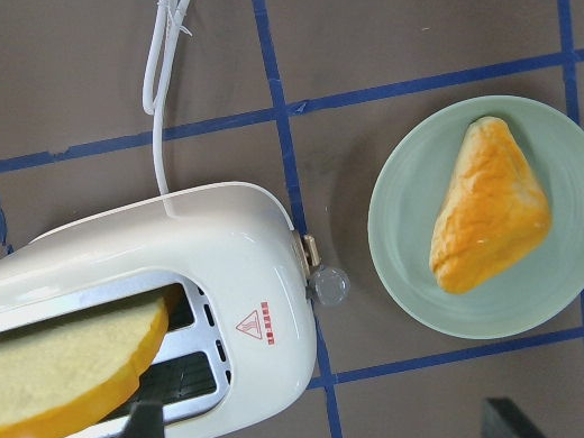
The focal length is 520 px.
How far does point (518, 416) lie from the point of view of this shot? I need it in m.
0.132
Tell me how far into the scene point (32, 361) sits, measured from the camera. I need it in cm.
26.0
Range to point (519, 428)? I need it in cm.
12.6
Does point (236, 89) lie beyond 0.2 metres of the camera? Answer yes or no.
yes
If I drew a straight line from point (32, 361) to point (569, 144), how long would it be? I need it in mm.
413
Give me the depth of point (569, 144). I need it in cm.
42.2
